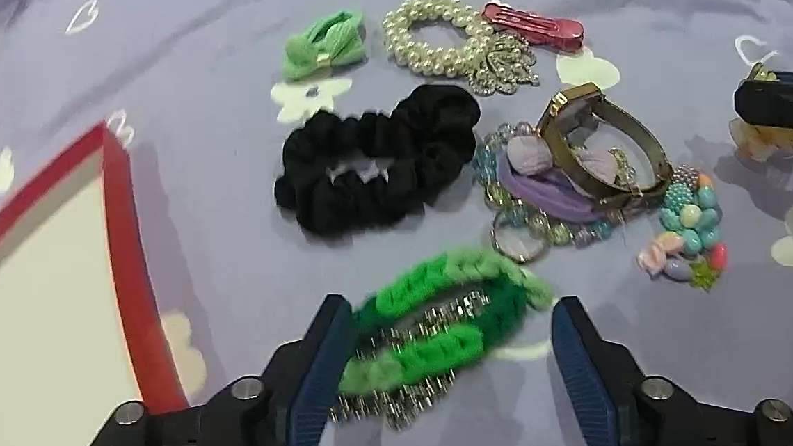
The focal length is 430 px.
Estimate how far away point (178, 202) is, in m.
0.18
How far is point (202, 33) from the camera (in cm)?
23.3
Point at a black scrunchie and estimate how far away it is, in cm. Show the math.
Location: (427, 136)
Endpoints: (274, 188), (474, 137)
Span in pixels = √((474 - 274)² + (188 - 137)²) = 206 px
True span ≈ 8.5 cm
Depth = focal length · true span / span in pixels = 430 · 8.5 / 206 = 17.7 cm
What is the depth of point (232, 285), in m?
0.16
